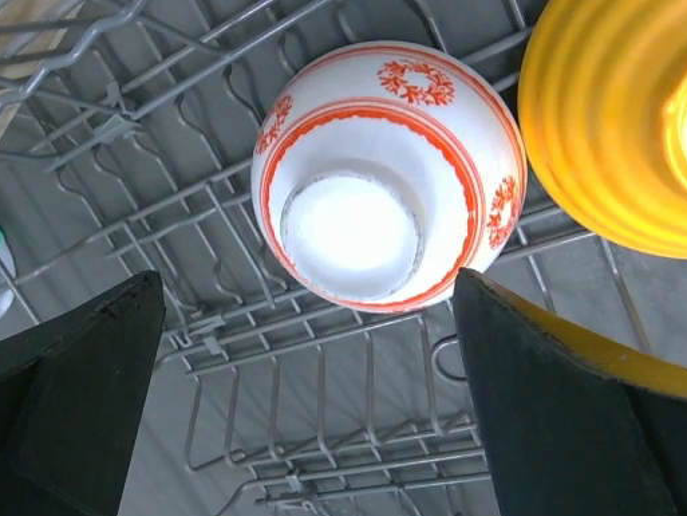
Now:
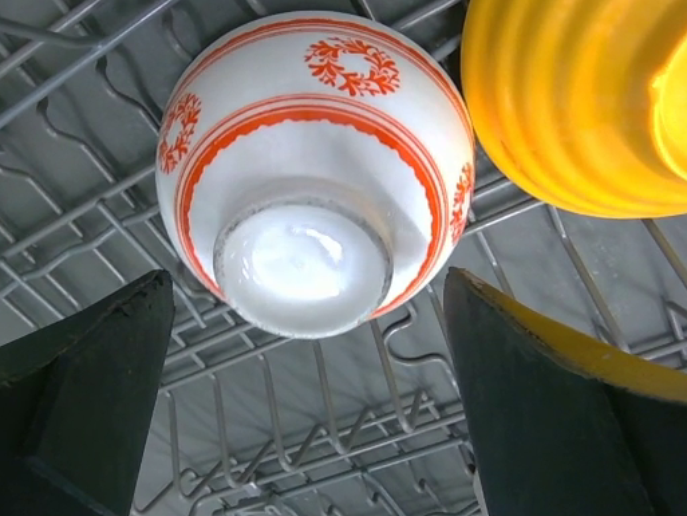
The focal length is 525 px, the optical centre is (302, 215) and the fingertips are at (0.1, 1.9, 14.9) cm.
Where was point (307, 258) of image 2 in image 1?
[353, 225]
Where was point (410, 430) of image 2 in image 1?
[450, 453]
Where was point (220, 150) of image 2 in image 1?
[300, 136]
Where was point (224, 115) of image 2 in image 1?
[308, 110]
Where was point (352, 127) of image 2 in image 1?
[406, 127]
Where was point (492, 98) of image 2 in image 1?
[540, 125]
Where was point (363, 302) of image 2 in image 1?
[398, 274]
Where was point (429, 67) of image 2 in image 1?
[484, 92]
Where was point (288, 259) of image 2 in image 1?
[338, 224]
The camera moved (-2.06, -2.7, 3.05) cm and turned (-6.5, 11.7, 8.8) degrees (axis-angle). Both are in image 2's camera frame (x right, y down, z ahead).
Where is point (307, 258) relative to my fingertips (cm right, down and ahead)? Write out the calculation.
Match in image 1: (353, 225)
Lens distortion: small
Corrected for the turn = (353, 225) rotated by (6.5, -11.7, -8.8) degrees = (242, 166)
Parallax in y = 166 - 258 = -92 px
Pixels from centre = 166 - 215 = -49 px
Depth = (focal length × move down - pixels from centre × move ahead) / parallax = (525 × (-2.7) - (-49) × 3.05) / (-92) = (-1417.5 - (-149.45)) / (-92) = -1268.05 / (-92) = 13.8 cm
Right of the camera = (x - centre x) × depth / focal length = (307 - 302) × 13.8 / 525 = 0.1 cm
Down from the camera = (y - centre y) × depth / focal length = (258 - 215) × 13.8 / 525 = 1.1 cm
Offset = (right, down, depth) - fingertips = (0.1, 1.1, 13.8) - (0.1, 1.9, 14.9) = (0.0, -0.8, -1.1) cm
If I closed now, would that point be between the fingertips? maybe
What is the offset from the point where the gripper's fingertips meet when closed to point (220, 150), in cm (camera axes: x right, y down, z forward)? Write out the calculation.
Match in image 1: (300, 136)
Lens distortion: small
Corrected for the turn = (300, 136) rotated by (6.5, -11.7, -8.8) degrees = (173, 81)
Parallax in y = 81 - 150 = -69 px
Pixels from centre = 81 - 215 = -134 px
Depth = (focal length × move down - pixels from centre × move ahead) / parallax = (525 × (-2.7) - (-134) × 3.05) / (-69) = (-1417.5 - (-408.7)) / (-69) = -1008.8 / (-69) = 14.6 cm
Right of the camera = (x - centre x) × depth / focal length = (220 - 302) × 14.6 / 525 = -2.3 cm
Down from the camera = (y - centre y) × depth / focal length = (150 - 215) × 14.6 / 525 = -1.8 cm
Offset = (right, down, depth) - fingertips = (-2.3, -1.8, 14.6) - (0.1, 1.9, 14.9) = (-2.4, -3.7, -0.3) cm
If I closed now, would that point be between the fingertips? no
